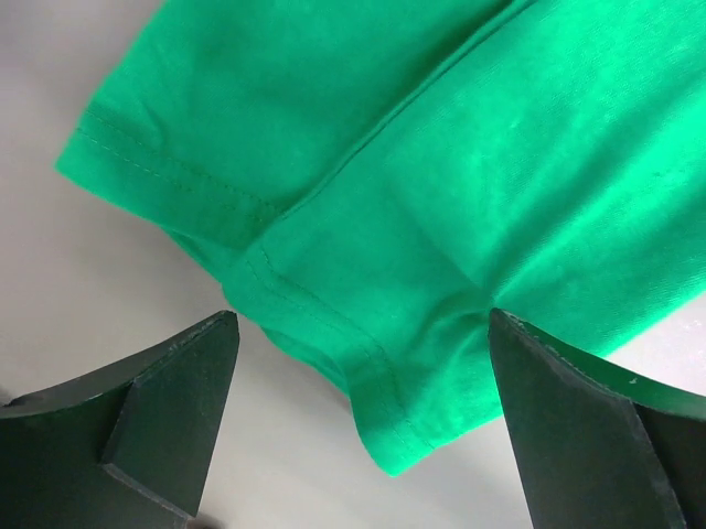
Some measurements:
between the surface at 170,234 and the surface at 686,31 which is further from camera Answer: The surface at 170,234
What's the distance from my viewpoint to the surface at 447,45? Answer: 111 millimetres
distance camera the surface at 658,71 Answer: 104 millimetres
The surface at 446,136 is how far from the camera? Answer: 115 millimetres
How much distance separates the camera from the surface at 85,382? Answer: 84 millimetres
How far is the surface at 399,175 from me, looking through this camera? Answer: 121 millimetres
